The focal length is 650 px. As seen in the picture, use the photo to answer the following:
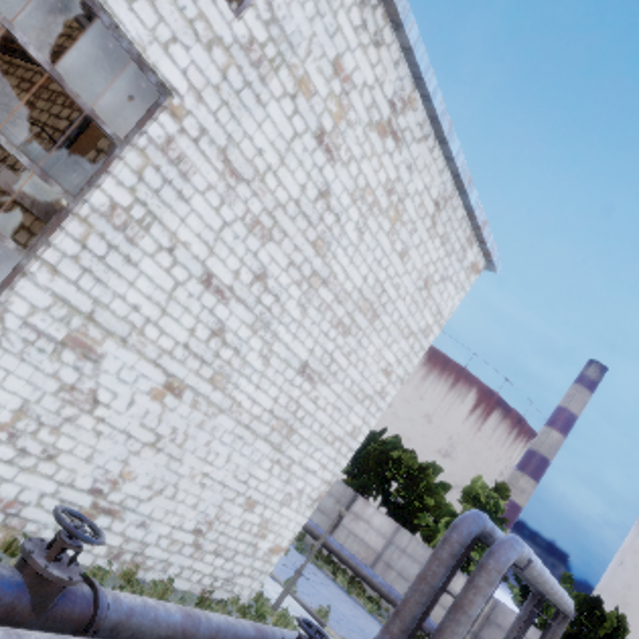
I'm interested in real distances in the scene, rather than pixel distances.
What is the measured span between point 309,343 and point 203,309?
3166 millimetres

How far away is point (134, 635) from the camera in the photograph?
7896 mm

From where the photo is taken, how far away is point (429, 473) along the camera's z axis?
37.6m

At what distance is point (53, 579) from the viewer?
21.4ft

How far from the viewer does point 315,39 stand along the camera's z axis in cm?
1068

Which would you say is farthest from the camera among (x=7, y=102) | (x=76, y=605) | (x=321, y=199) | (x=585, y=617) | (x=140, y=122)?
(x=585, y=617)

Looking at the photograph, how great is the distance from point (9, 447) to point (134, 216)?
155 inches

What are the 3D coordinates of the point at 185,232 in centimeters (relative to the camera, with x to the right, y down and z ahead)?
(-216, -139, 1034)

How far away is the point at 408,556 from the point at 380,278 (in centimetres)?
2200

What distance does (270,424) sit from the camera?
1395cm

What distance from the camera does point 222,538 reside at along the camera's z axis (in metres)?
14.3

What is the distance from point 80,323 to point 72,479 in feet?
9.36

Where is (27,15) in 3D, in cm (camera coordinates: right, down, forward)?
(-697, -723, 1533)

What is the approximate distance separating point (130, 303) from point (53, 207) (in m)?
1.87

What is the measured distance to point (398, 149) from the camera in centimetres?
1334

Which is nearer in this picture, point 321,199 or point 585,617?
point 321,199

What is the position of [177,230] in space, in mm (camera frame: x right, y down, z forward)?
(-2261, -1407, 10216)

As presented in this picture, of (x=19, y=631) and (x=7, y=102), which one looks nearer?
(x=19, y=631)

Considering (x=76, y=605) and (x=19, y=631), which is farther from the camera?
(x=76, y=605)

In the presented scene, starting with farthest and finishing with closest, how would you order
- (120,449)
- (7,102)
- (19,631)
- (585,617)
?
(585,617), (7,102), (120,449), (19,631)

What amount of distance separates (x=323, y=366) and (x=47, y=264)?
7.00m

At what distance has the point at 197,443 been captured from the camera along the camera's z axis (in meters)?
12.5

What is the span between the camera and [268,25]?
32.6 feet
